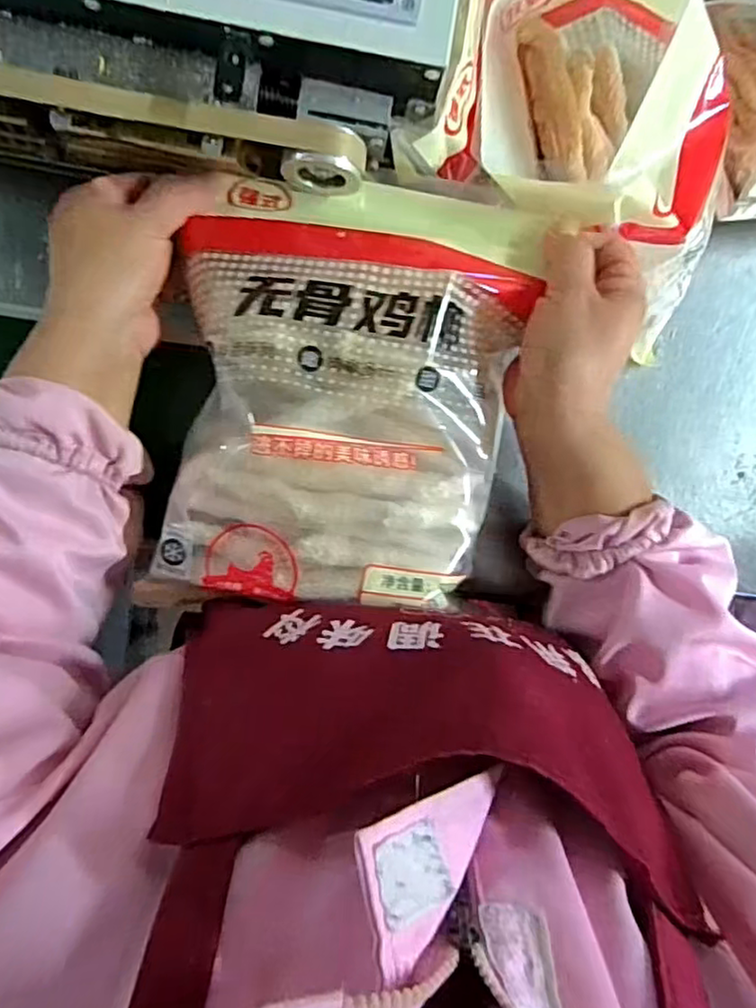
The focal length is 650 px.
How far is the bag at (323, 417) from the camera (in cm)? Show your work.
Edge pixels: (372, 183), (375, 603)
Physical span ≈ 25.1 cm
Span in the image = √((375 − 372)² + (603 − 183)²) = 420 px
Distance from the camera = focal length × physical span / span in the image = 650 × 25.1 / 420 = 38.8 cm
